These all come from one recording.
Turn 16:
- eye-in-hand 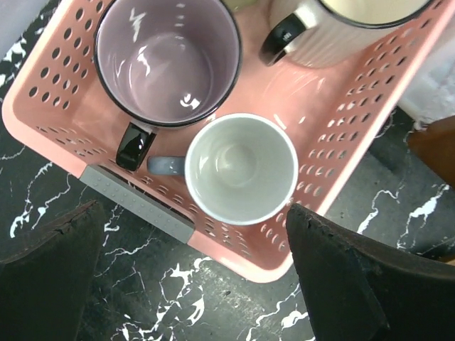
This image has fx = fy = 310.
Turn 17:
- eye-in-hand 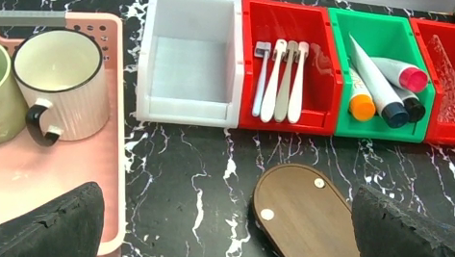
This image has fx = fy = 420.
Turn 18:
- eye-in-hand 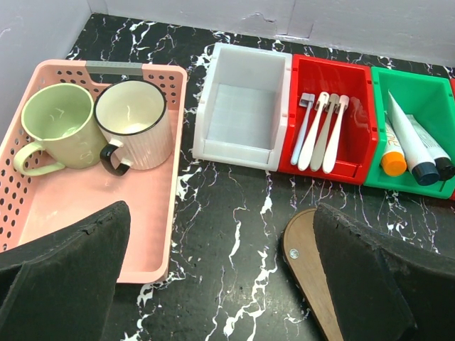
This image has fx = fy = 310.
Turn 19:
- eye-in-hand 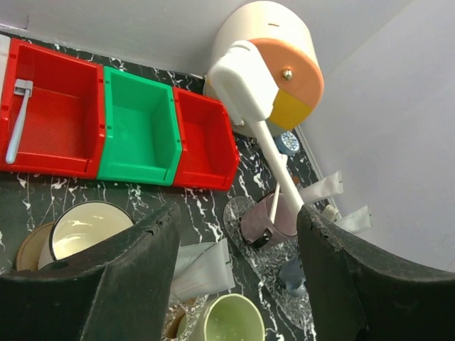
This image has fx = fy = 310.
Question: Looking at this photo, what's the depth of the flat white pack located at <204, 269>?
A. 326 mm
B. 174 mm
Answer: A

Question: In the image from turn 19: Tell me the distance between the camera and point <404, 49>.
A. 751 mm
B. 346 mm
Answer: A

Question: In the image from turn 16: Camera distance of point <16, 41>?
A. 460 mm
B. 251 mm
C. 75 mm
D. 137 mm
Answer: B

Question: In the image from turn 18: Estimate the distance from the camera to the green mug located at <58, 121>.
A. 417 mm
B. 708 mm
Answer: A

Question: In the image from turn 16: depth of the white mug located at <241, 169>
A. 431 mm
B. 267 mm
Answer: B

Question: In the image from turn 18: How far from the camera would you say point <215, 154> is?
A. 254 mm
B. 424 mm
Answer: B

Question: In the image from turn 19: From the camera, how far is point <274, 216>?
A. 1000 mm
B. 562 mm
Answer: B

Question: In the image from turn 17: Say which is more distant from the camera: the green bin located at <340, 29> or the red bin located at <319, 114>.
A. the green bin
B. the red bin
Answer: A

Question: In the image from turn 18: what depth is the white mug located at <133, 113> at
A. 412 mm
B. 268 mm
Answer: A

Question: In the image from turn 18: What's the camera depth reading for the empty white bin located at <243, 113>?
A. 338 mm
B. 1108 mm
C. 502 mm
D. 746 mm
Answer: C

